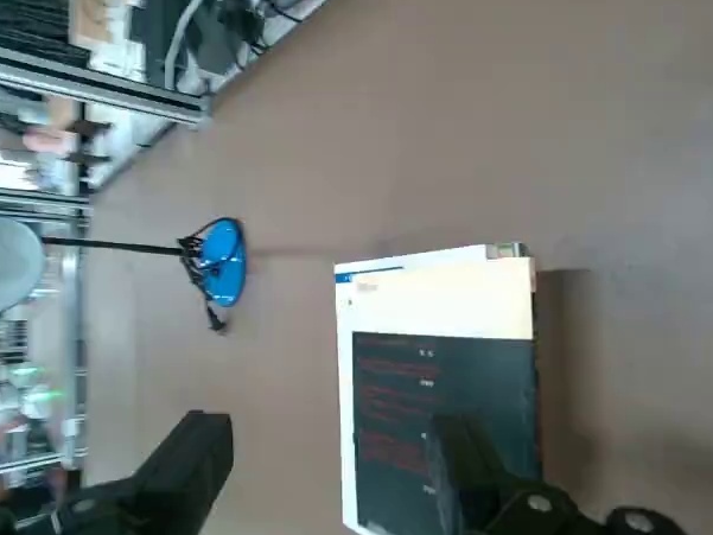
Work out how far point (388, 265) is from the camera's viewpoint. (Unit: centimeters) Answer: 37.5
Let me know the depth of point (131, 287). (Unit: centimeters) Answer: 122.8
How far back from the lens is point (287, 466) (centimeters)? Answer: 57.5
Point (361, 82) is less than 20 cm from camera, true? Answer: No.
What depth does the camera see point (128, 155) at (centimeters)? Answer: 128.7
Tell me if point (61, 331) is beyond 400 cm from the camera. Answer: No.
